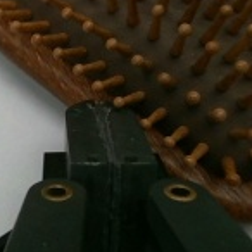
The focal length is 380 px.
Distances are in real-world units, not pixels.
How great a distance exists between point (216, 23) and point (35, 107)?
0.06m

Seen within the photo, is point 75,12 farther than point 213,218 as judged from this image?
Yes

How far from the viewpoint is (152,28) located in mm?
97

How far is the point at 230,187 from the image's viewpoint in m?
0.09

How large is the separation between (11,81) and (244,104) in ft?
0.25

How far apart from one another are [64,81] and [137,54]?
0.02 metres

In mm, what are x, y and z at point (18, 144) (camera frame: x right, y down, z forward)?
(-35, 6, 118)

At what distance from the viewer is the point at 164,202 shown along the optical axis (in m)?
0.07

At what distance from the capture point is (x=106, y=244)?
0.08 metres

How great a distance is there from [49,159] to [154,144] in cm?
2.6

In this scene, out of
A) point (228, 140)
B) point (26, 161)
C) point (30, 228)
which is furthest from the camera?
point (26, 161)

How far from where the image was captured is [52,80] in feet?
0.33

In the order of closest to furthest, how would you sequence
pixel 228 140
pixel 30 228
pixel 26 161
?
pixel 30 228, pixel 228 140, pixel 26 161

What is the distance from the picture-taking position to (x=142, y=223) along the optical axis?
0.08 meters

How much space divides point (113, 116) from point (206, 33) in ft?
0.11

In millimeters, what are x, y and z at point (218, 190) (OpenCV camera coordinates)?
(21, 15, 91)

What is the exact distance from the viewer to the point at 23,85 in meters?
0.13

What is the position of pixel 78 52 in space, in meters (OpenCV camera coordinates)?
(-0.013, -0.020, 0.099)

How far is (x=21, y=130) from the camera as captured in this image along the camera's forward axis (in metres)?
0.12

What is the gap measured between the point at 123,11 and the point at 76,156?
0.05 metres

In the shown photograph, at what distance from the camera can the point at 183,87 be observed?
9.6 centimetres

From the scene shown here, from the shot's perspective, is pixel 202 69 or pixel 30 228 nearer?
pixel 30 228
